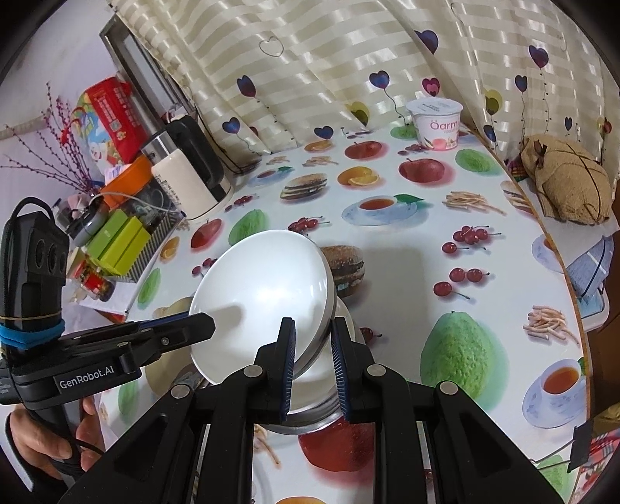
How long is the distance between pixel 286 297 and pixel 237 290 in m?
0.040

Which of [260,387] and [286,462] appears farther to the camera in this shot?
[286,462]

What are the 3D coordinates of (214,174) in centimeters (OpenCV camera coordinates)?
(-19.4, -18.1, 43.5)

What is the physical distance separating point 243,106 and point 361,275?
1.743 feet

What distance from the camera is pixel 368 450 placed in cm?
15.5

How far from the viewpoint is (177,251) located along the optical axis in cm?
47.8

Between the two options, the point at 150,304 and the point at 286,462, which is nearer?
the point at 286,462

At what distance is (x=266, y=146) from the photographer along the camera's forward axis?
610 mm

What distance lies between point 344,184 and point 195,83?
0.439m

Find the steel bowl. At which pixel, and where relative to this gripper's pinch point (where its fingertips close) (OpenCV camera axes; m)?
(318, 415), offset (0.006, 0.082, 0.029)

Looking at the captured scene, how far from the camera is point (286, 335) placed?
102 millimetres

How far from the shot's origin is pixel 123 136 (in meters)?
0.460

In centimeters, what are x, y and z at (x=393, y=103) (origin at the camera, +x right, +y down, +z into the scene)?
(19.7, -37.7, 44.5)

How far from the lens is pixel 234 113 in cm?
50.5

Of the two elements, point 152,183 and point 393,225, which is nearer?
point 393,225

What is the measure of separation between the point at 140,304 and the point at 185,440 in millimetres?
494

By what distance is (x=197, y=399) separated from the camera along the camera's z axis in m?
0.066

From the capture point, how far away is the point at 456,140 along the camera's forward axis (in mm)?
357
